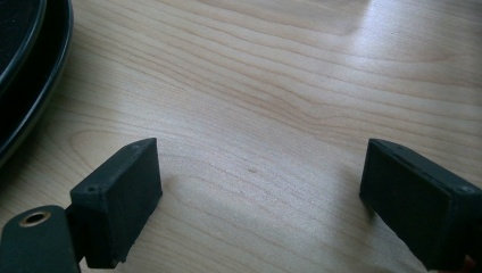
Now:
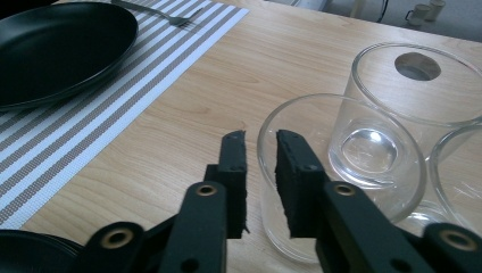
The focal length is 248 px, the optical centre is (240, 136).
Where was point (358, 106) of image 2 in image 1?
out of view
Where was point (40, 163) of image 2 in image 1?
out of view
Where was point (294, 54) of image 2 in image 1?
out of view
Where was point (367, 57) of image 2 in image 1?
out of view
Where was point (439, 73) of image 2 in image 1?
out of view
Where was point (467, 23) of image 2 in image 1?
out of view
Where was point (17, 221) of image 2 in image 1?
out of view
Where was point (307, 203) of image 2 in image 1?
on the gripper
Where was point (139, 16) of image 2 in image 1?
out of view
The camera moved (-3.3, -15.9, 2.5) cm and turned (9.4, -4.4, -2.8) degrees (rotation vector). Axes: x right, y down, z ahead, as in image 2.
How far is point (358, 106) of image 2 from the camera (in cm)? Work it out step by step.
Match in image 1: out of view, so can't triangulate
Estimated depth ~ 13.7 cm
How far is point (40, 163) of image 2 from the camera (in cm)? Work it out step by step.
Match in image 1: out of view, so can't triangulate
Estimated depth ~ 21.4 cm
